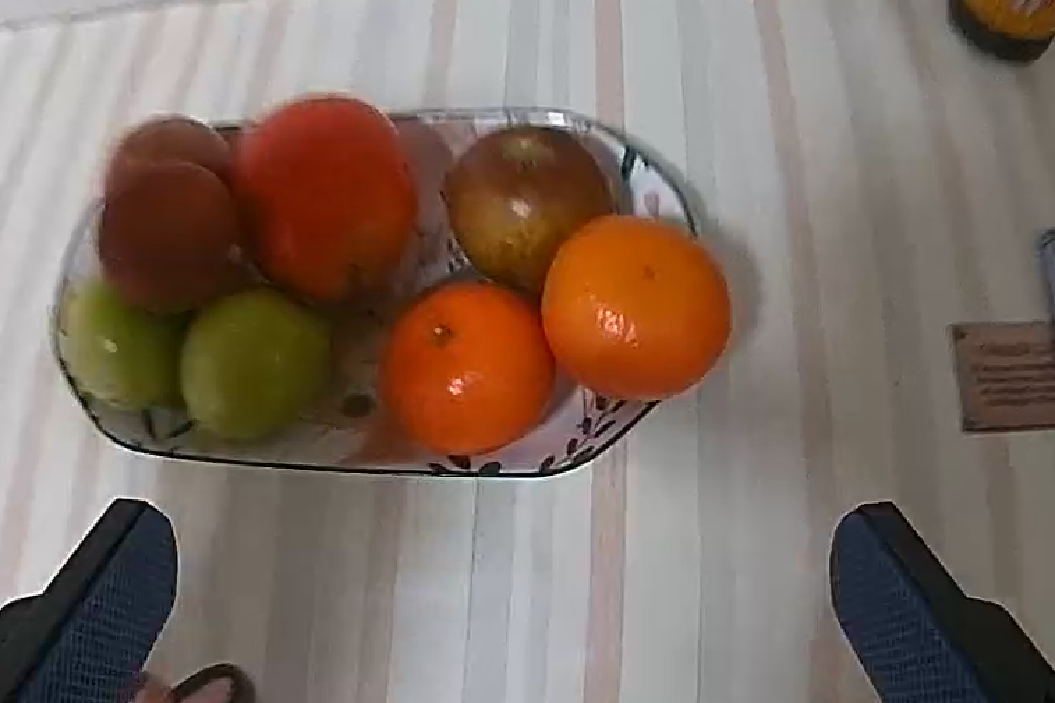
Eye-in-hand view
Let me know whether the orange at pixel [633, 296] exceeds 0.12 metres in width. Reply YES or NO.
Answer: NO
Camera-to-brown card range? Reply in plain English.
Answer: From the viewpoint of this photo, the brown card is 0.312 metres away.
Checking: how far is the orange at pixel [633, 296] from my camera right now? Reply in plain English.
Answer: The orange at pixel [633, 296] sits 0.269 metres from the camera.
